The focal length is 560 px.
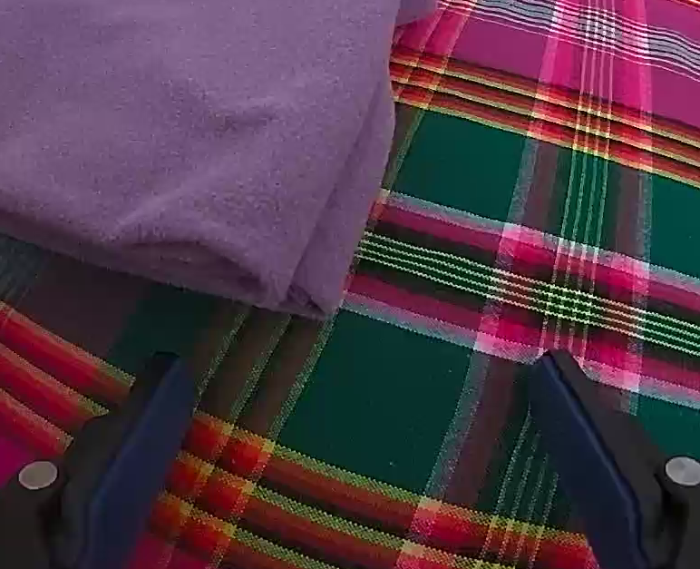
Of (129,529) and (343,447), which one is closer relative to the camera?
(129,529)

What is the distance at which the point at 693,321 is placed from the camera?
129 millimetres

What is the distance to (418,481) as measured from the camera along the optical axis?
11.3 cm

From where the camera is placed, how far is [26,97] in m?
0.140

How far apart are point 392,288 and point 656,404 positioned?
0.072 m

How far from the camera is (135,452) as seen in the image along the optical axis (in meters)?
0.087

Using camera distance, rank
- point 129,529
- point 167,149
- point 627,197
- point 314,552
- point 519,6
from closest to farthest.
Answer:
point 129,529 → point 314,552 → point 167,149 → point 627,197 → point 519,6

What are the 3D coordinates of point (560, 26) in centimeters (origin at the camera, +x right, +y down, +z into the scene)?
(8.7, -10.3, 20.0)

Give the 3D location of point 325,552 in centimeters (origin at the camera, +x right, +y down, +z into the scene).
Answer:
(-0.5, 5.5, 10.6)

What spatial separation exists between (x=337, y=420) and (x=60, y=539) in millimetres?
67

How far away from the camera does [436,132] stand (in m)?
0.167

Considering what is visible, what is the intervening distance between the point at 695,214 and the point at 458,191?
0.077 meters

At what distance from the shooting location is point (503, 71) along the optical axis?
18.4 centimetres

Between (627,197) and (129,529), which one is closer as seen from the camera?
(129,529)

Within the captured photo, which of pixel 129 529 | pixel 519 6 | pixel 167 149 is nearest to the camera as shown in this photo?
pixel 129 529

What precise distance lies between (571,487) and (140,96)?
5.48 inches

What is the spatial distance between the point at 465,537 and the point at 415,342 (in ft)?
0.154

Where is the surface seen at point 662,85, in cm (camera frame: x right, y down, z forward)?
(12.1, -7.3, 18.1)

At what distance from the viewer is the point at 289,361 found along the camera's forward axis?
0.128 metres

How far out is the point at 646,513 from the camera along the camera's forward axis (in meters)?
0.072

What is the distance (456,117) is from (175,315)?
105 mm

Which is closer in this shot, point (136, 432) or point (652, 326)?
point (136, 432)

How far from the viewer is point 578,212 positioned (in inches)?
5.89
